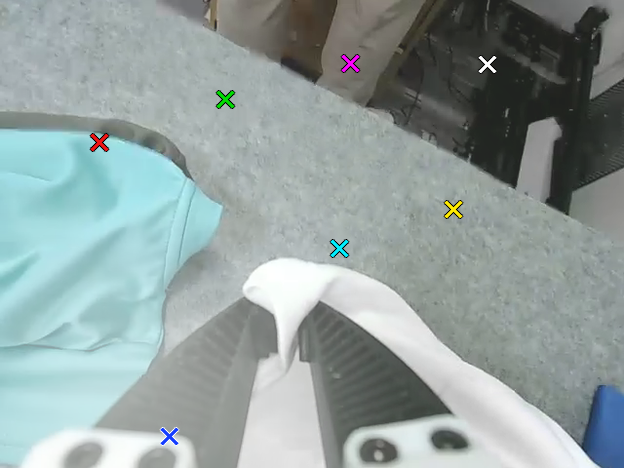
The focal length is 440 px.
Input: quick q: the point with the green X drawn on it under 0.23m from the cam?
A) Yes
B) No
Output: B
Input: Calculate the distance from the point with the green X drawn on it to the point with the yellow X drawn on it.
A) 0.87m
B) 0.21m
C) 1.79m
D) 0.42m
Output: B
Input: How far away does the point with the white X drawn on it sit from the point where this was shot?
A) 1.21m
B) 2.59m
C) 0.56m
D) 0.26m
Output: A
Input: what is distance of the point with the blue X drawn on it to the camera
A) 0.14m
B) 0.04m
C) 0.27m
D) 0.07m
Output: D
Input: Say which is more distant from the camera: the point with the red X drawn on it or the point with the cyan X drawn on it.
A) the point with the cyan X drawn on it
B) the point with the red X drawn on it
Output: A
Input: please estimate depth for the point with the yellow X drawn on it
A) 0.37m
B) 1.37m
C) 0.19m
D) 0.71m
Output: A
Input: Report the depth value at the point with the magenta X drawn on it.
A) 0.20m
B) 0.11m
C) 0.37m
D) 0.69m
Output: D
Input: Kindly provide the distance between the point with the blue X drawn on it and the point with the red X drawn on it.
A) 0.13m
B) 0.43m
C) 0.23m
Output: C
